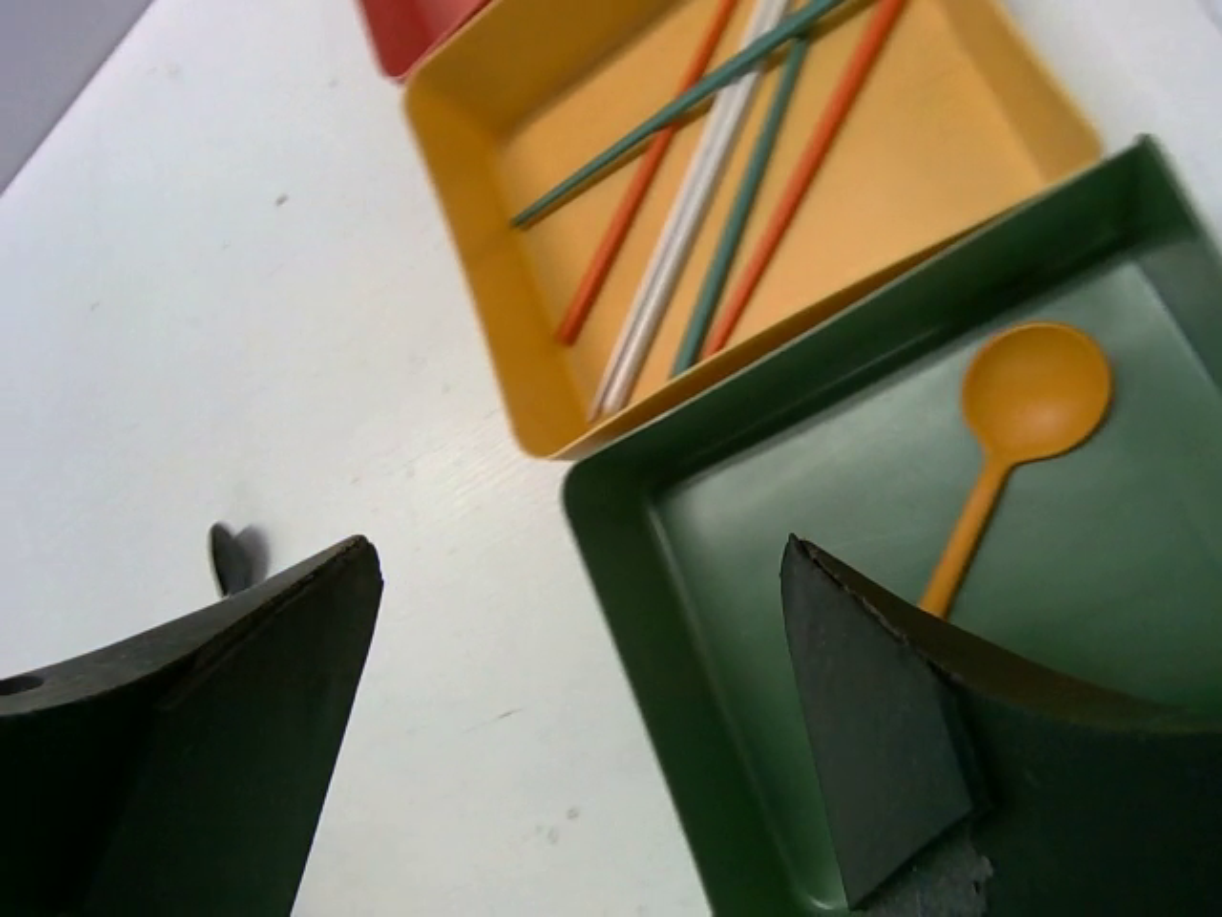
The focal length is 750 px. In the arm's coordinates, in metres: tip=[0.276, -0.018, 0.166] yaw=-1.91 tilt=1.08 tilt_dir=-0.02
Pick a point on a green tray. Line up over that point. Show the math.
Green tray: at (837, 444)
Where the gripper would land: (802, 550)
Offset right in the image: about 0.014 m
Offset up in the image: about 0.039 m
Image right, in the arm's axes = (cos(yaw), sin(yaw)) = (cos(-1.91), sin(-1.91)) = (-0.333, -0.943)
Image up, in the arm's axes = (-sin(yaw), cos(yaw)) = (0.943, -0.333)
Move = offset right * image right + offset up * image up = 0.014 * (-0.333, -0.943) + 0.039 * (0.943, -0.333) = (0.032, -0.026) m
Target = tip + move = (0.276, -0.018) + (0.032, -0.026) = (0.308, -0.044) m
Distance to move = sqrt(0.032^2 + (-0.026)^2) = 0.041 m
Lined up already (within 0.02 m)? 0.041 >= 0.02, so no
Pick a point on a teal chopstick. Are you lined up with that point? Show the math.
Teal chopstick: at (638, 132)
Where the gripper would land: (802, 550)
Offset right in the image: about -0.063 m
Offset up in the image: about 0.177 m
Image right, in the arm's axes = (cos(yaw), sin(yaw)) = (cos(-1.91), sin(-1.91)) = (-0.333, -0.943)
Image up, in the arm's axes = (-sin(yaw), cos(yaw)) = (0.943, -0.333)
Move = offset right * image right + offset up * image up = -0.063 * (-0.333, -0.943) + 0.177 * (0.943, -0.333) = (0.188, 0.000) m
Target = tip + move = (0.276, -0.018) + (0.188, 0.000) = (0.464, -0.018) m
Distance to move = sqrt(0.188^2 + 0.000^2) = 0.188 m
Lined up (within 0.02 m)? 0.188 >= 0.02, so no
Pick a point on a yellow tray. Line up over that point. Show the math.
Yellow tray: at (961, 128)
Where the gripper would land: (802, 550)
Offset right in the image: about 0.061 m
Offset up in the image: about 0.149 m
Image right, in the arm's axes = (cos(yaw), sin(yaw)) = (cos(-1.91), sin(-1.91)) = (-0.333, -0.943)
Image up, in the arm's axes = (-sin(yaw), cos(yaw)) = (0.943, -0.333)
Move = offset right * image right + offset up * image up = 0.061 * (-0.333, -0.943) + 0.149 * (0.943, -0.333) = (0.120, -0.107) m
Target = tip + move = (0.276, -0.018) + (0.120, -0.107) = (0.396, -0.125) m
Distance to move = sqrt(0.120^2 + (-0.107)^2) = 0.161 m
Lined up already (within 0.02 m)? 0.161 >= 0.02, so no
